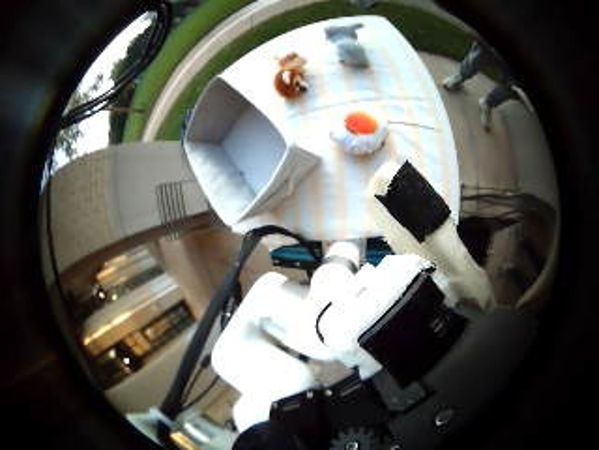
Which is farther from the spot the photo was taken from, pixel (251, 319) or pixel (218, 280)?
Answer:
pixel (218, 280)
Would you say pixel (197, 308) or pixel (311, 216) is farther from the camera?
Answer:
pixel (197, 308)
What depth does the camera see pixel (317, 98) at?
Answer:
28.9 centimetres
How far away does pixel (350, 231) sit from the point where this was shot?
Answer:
34.6 centimetres
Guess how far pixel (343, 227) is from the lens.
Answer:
35.1 centimetres
